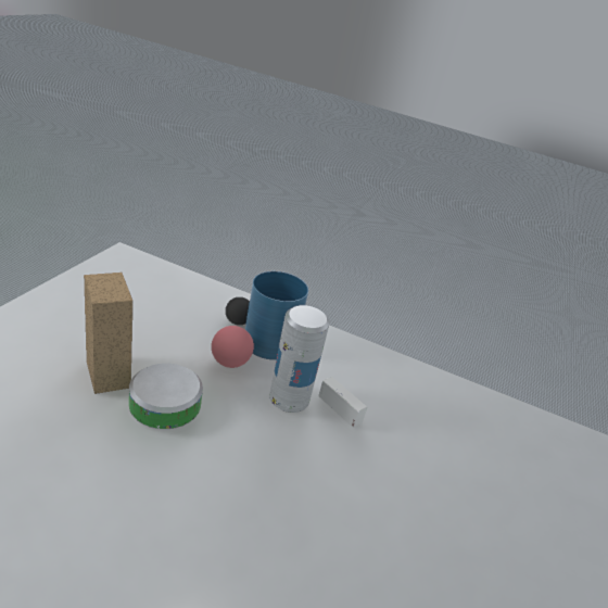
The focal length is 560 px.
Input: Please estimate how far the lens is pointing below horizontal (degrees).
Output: 32
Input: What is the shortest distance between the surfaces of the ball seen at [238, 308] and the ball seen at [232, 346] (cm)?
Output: 4.8
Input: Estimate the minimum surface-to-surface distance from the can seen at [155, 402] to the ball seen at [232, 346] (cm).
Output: 4.9
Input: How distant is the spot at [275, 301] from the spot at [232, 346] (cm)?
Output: 8.1
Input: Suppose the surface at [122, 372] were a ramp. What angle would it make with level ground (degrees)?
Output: 90
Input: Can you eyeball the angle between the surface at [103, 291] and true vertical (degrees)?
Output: 90
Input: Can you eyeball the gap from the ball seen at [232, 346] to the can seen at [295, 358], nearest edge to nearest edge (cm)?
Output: 4.7
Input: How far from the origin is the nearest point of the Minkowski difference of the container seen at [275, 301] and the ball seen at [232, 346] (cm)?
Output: 1.1
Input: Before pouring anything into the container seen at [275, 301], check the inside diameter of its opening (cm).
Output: 7.5
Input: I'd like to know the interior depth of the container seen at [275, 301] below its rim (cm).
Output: 9.2
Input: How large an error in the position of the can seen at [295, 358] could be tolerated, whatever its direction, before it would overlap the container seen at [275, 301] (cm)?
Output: 5.5
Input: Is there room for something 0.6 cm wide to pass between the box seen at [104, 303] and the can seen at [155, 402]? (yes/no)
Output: yes
